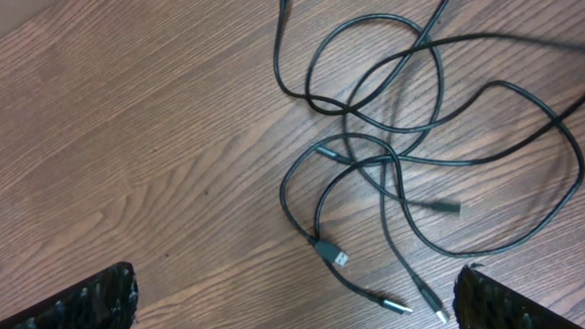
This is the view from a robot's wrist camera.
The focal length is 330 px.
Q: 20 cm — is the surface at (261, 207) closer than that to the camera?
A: no
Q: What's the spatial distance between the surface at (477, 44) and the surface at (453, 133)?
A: 9.3 cm
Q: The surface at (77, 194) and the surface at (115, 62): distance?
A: 16.2 cm
